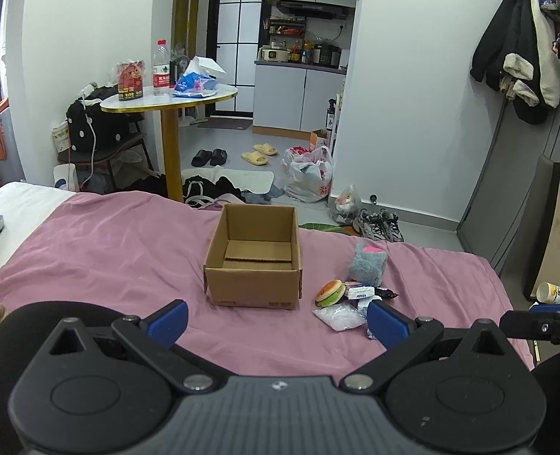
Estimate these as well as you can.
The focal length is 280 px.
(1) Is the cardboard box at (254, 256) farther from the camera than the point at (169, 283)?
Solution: yes
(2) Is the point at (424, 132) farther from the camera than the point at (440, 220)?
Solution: no
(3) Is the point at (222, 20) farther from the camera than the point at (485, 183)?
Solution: yes
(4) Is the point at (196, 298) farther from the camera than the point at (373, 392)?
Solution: yes
